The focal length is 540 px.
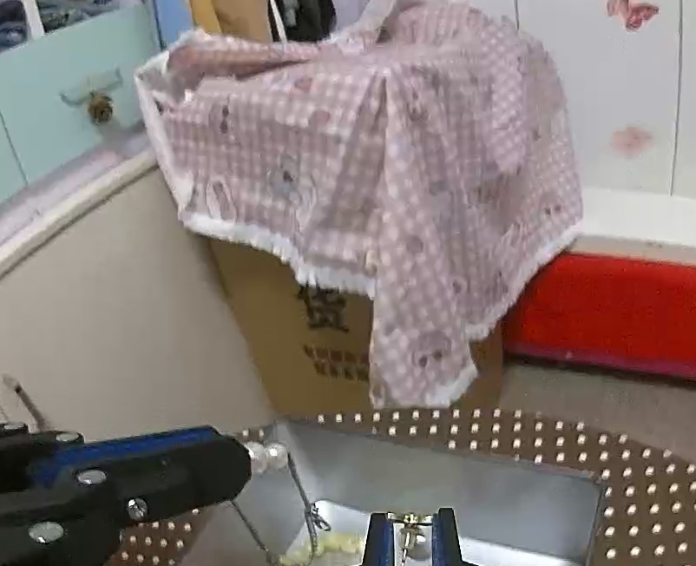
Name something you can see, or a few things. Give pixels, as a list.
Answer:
- necklace (302,503)

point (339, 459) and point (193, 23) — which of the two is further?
point (193, 23)

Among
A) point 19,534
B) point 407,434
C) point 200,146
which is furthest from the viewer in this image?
point 200,146

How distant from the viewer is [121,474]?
11.8cm

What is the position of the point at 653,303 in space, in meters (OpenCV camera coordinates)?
(0.664, 0.017, 1.044)

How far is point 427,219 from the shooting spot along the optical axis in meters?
0.719

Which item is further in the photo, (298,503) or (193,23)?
(193,23)

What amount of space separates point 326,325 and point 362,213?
0.303 m

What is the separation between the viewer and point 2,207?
29.19 inches

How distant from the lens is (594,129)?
1.256 m

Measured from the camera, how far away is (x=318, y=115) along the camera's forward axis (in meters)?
0.718

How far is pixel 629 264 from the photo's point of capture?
1045mm

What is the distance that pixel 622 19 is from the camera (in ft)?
3.526

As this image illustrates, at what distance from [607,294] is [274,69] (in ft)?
2.757

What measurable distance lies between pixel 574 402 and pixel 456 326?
60.9 centimetres

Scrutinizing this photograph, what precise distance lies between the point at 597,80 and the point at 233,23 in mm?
856

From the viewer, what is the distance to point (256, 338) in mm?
1105

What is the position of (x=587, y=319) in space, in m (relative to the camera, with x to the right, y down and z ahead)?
(0.545, 0.066, 1.141)
